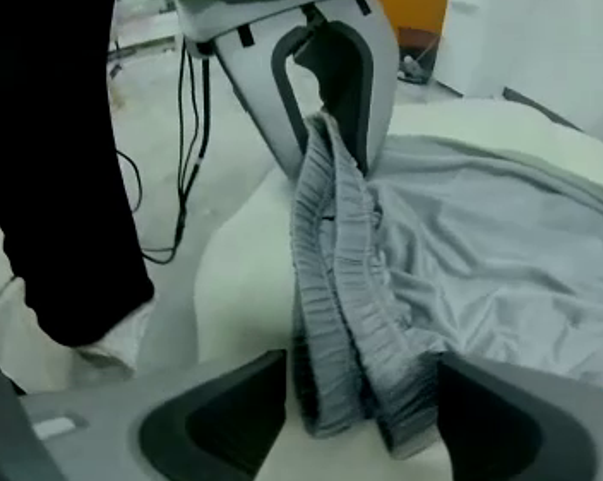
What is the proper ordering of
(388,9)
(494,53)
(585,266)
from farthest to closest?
(388,9)
(494,53)
(585,266)

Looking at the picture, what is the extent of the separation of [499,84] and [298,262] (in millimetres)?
1513

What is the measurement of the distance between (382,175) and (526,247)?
0.353 feet

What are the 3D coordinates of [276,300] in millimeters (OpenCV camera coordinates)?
(-15, 36, 156)

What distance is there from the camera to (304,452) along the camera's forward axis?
0.108 metres

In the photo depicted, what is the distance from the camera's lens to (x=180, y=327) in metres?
0.170

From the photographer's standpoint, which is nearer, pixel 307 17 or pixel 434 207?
pixel 307 17

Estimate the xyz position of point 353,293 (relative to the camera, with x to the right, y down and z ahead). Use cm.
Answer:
(2.3, 2.4, 11.4)

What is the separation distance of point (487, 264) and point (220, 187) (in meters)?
0.611

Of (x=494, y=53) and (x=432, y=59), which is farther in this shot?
(x=432, y=59)

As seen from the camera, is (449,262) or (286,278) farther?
(286,278)

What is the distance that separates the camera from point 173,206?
23.57 inches

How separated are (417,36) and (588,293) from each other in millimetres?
1551

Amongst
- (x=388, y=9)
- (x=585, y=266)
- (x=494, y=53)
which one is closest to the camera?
(x=585, y=266)

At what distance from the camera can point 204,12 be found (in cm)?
9.6

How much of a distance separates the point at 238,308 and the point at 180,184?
58.4 cm

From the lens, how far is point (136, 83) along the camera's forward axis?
1.315 m

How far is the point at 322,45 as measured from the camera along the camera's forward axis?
13.8 centimetres

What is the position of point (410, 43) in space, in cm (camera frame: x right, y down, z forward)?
(54.1, -106.9, 109.4)

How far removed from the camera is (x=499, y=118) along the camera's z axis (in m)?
0.244

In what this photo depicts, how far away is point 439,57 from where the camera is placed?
1065 mm

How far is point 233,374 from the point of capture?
2.95 inches

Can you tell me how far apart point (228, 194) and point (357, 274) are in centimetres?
54.3
